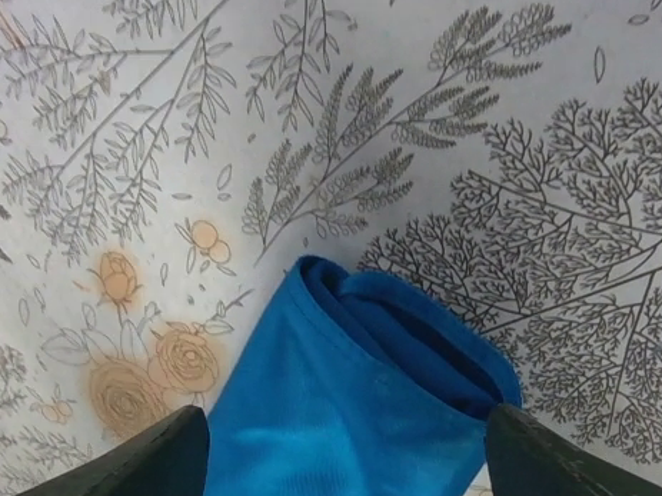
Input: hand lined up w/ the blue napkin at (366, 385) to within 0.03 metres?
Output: Yes.
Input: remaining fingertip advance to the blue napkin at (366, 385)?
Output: Roughly 1.9 centimetres.
